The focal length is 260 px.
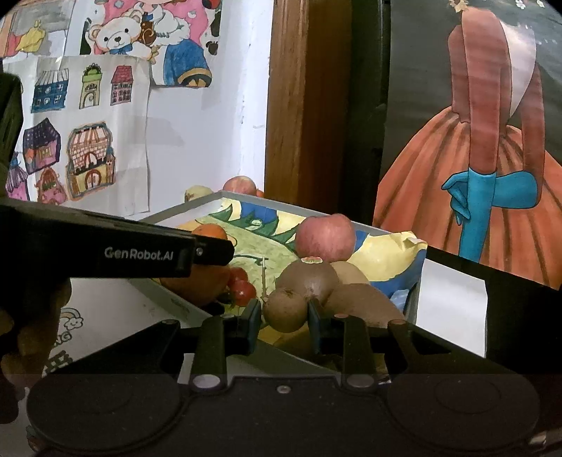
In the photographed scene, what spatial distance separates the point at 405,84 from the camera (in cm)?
48.0

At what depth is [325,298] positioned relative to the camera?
20.4cm

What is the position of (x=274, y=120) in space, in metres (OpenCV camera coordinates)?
(-0.019, -0.234, 0.466)

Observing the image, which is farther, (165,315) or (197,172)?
(197,172)

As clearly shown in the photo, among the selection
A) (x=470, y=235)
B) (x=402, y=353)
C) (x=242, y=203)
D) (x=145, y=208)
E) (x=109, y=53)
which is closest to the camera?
(x=402, y=353)

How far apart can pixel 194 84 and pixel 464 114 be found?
1.852ft

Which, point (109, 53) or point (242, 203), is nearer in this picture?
point (109, 53)

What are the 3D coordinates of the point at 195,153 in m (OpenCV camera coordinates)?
(-0.164, -0.165, 0.446)

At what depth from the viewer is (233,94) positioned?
46.4 centimetres

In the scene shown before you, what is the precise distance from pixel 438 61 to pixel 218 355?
671 mm

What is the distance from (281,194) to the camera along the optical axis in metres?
0.52

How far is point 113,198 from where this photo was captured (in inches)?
13.23

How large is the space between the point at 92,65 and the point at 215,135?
28.1cm

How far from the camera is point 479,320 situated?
22.9 cm

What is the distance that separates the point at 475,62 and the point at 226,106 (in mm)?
567

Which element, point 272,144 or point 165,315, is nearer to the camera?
point 165,315

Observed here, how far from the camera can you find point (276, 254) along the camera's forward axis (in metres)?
0.34

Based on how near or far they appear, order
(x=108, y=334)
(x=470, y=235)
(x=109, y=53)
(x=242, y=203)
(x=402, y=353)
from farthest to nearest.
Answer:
(x=470, y=235)
(x=242, y=203)
(x=109, y=53)
(x=108, y=334)
(x=402, y=353)

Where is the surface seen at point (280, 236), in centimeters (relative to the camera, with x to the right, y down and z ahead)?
(-0.5, -0.9, 38.8)

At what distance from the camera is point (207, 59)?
1.248 ft

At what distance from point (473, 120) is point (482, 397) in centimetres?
61.8

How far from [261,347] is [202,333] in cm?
9.4

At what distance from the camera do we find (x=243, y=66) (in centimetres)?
45.2
